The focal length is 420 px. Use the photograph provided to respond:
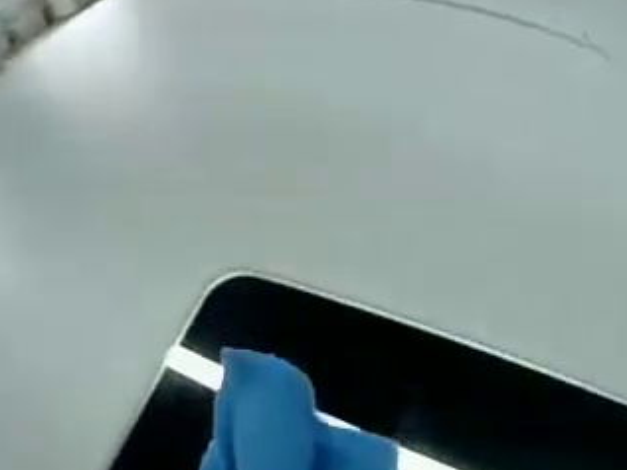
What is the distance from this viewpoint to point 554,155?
0.712 ft

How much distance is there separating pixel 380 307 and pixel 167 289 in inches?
3.67

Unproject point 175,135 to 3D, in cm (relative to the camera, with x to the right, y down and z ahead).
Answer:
(-8.6, -6.8, 25.5)

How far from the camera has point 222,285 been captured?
0.17 meters

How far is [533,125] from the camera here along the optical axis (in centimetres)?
23.6

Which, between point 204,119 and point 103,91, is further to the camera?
point 103,91

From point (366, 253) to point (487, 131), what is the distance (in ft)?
0.40

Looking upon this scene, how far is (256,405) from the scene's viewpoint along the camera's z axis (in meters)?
0.11

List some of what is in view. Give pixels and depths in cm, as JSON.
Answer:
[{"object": "white table", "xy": [392, 131], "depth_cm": 23.3}]

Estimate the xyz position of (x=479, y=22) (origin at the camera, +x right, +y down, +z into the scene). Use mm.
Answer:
(163, -214, 347)

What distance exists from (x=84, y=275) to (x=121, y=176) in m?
0.07

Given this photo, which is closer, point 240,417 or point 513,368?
point 240,417

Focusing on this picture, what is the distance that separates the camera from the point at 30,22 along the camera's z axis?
3253 mm

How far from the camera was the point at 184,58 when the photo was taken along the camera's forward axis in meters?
0.34

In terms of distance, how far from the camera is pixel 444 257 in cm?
17.5

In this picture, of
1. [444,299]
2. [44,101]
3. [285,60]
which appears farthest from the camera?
[44,101]

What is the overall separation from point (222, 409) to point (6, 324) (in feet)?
0.49

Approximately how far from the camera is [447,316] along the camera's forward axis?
157 millimetres
